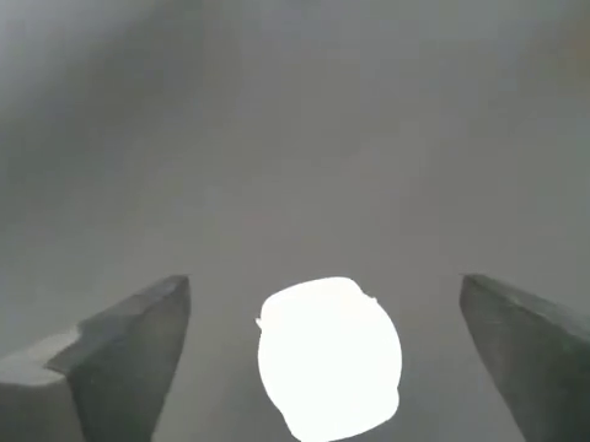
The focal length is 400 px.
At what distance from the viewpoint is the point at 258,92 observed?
0.235m

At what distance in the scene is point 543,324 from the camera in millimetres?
76

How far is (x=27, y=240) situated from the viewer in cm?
20.7

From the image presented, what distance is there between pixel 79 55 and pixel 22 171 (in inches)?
3.29

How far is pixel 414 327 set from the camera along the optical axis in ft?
0.619

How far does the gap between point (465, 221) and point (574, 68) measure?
122 mm

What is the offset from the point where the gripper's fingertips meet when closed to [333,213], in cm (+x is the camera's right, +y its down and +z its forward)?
(1.3, -2.4, 9.9)

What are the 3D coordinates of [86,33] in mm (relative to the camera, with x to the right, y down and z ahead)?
(-136, -122, 254)

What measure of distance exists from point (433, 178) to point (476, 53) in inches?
3.55

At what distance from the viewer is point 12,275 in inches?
7.88

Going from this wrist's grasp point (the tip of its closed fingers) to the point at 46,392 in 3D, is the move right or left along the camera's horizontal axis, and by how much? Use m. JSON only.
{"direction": "left", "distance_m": 0.042}

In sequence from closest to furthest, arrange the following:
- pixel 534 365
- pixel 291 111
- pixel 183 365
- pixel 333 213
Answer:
pixel 534 365, pixel 183 365, pixel 333 213, pixel 291 111

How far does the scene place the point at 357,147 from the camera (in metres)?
0.222

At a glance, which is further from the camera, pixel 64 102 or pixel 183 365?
pixel 64 102

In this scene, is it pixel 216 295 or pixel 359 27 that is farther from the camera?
pixel 359 27

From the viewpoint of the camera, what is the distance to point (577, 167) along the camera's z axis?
0.706 ft

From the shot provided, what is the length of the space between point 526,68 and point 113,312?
259 millimetres

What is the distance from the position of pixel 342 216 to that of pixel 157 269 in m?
0.098

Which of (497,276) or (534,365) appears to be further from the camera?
(497,276)

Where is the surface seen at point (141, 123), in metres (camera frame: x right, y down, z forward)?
(-0.090, -0.057, 0.230)

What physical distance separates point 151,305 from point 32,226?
168mm

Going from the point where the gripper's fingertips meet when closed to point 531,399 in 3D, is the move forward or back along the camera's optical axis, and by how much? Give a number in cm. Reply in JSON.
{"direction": "back", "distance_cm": 2.9}

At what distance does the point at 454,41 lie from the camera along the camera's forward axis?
24.5 centimetres

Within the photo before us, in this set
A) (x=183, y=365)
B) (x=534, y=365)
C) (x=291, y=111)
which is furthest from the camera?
(x=291, y=111)

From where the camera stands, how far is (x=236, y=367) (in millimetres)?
183

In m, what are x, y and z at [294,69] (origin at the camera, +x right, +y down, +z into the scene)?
(-0.001, -0.092, 0.241)

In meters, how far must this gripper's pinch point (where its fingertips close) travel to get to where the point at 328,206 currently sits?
0.105
